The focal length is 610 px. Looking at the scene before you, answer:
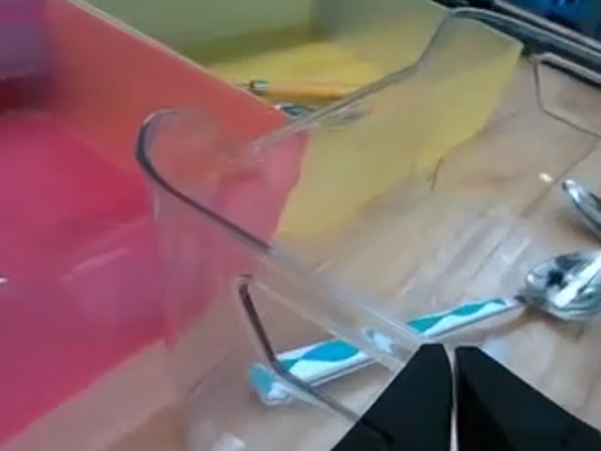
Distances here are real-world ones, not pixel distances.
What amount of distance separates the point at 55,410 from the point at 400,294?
14.9 cm

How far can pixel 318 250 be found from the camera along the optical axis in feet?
0.97

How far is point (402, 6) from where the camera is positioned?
1.548ft

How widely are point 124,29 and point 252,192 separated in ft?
0.36

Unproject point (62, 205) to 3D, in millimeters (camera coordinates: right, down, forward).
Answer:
(-104, -8, 291)

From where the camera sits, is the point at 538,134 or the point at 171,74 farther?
the point at 538,134

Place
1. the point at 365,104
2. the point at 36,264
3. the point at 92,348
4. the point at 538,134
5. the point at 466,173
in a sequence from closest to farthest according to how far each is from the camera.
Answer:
the point at 92,348 < the point at 36,264 < the point at 365,104 < the point at 466,173 < the point at 538,134

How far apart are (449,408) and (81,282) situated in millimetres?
135

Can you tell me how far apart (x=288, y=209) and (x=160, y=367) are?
0.09m

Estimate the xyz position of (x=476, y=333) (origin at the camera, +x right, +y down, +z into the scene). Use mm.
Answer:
(80, 49, 267)

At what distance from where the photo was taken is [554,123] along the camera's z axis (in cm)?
49.2

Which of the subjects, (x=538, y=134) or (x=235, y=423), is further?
(x=538, y=134)

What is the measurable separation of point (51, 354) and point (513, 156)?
0.34 m

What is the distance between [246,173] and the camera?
9.36 inches

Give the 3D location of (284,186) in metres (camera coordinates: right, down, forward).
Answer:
(-0.006, -0.016, 0.260)

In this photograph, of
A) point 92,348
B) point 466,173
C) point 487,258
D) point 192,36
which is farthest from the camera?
point 192,36

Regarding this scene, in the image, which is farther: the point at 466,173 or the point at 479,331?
the point at 466,173

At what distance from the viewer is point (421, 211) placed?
1.125 feet

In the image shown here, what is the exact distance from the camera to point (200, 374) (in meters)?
0.23

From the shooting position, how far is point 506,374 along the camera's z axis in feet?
0.28

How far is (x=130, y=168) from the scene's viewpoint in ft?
1.05

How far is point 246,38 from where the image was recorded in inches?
18.23

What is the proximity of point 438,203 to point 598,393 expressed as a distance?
0.14 m
